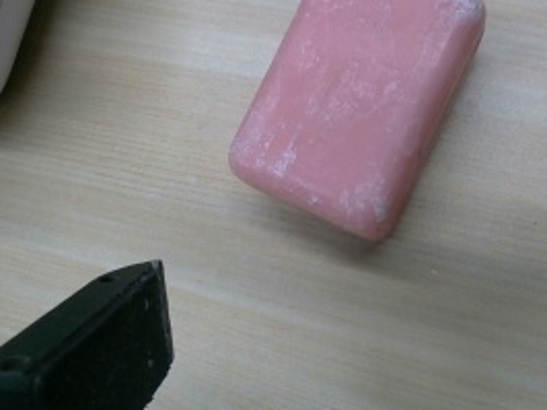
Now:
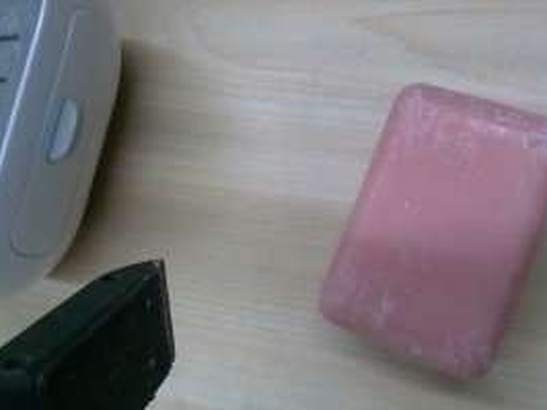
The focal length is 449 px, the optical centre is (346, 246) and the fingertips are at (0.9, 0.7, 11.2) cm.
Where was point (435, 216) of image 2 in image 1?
[343, 71]
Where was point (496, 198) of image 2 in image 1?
[404, 56]
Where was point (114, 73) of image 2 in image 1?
out of view
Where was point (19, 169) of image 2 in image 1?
out of view
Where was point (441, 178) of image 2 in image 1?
[353, 35]
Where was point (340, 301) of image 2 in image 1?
[246, 150]
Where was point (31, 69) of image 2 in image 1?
out of view
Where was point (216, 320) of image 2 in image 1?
[140, 190]
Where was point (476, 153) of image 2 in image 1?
[388, 12]
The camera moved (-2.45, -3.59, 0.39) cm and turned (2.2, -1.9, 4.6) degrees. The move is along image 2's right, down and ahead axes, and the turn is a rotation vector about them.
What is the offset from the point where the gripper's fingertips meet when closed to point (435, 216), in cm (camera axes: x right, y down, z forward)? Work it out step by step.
Same point in image 1: (343, 71)
Lens distortion: small
With the camera's turn undone = (343, 71) rotated by (-2.2, 1.9, -4.6) degrees = (345, 91)
Disparity in y = 91 - 216 = -125 px
Pixels from centre = 91 - 246 = -155 px
Depth = (focal length * move down - pixels from centre * move ahead) / disparity = (449 * (-3.59) - (-155) * 0.39) / (-125) = (-1611.91 - (-60.45)) / (-125) = -1551.46 / (-125) = 12.4 cm
Right of the camera = (x - centre x) * depth / focal length = (435 - 346) * 12.4 / 449 = 2.5 cm
Down from the camera = (y - centre y) * depth / focal length = (216 - 246) * 12.4 / 449 = -0.8 cm
From the fingertips = (right, down, depth) - fingertips = (2.5, -0.8, 12.4) - (0.9, 0.7, 11.2) = (1.6, -1.5, 1.2) cm
Is that point where the fingertips would close? no
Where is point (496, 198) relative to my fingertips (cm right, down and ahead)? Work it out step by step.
Same point in image 1: (404, 56)
Lens distortion: small
With the camera's turn undone = (404, 56) rotated by (-2.2, 1.9, -4.6) degrees = (404, 71)
Disparity in y = 71 - 198 = -127 px
Pixels from centre = 71 - 246 = -175 px
Depth = (focal length * move down - pixels from centre * move ahead) / disparity = (449 * (-3.59) - (-175) * 0.39) / (-127) = (-1611.91 - (-68.25)) / (-127) = -1543.66 / (-127) = 12.2 cm
Right of the camera = (x - centre x) * depth / focal length = (496 - 346) * 12.2 / 449 = 4.1 cm
Down from the camera = (y - centre y) * depth / focal length = (198 - 246) * 12.2 / 449 = -1.3 cm
From the fingertips = (right, down, depth) - fingertips = (4.1, -1.3, 12.2) - (0.9, 0.7, 11.2) = (3.2, -2.0, 1.0) cm
Is that point where the fingertips would close? maybe
